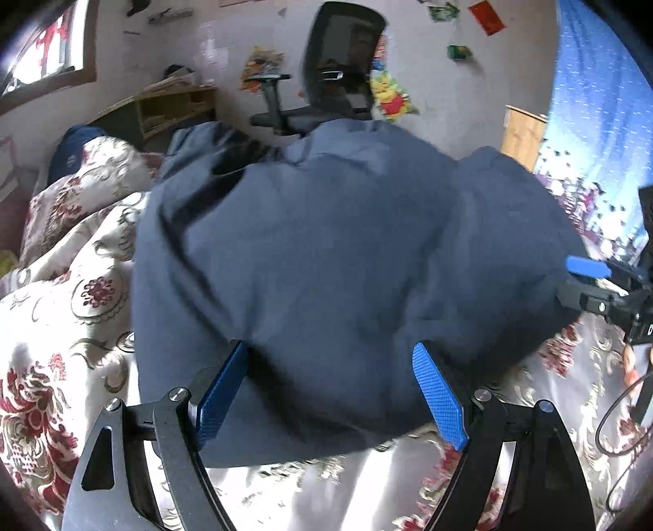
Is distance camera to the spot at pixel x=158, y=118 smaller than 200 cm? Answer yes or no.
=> Yes
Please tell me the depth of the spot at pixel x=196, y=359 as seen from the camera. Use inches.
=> Roughly 4.0 in from the viewpoint.
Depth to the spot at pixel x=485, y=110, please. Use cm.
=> Looks like 148.0 cm.
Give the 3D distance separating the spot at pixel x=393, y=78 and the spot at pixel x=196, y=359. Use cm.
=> It comes to 197.5 cm.
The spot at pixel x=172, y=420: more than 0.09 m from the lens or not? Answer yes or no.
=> No
